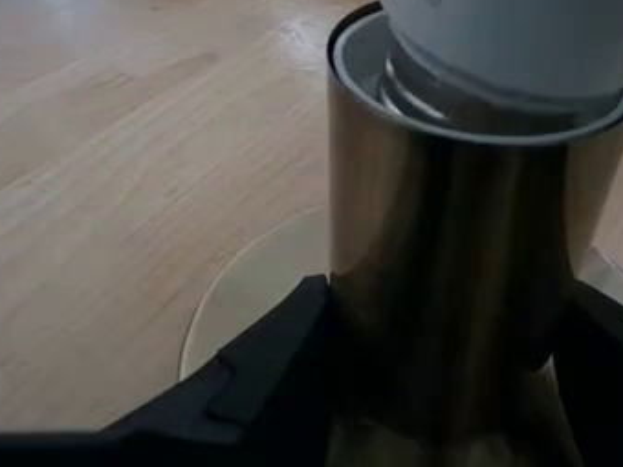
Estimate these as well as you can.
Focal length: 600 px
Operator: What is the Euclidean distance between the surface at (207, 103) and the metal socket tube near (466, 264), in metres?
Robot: 0.161 m
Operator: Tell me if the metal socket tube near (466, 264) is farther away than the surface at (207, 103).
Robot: nope
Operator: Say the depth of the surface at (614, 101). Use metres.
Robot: 0.064 m
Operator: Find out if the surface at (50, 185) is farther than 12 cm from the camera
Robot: yep
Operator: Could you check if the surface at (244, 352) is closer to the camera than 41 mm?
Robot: nope
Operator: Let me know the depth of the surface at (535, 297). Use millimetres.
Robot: 79 mm
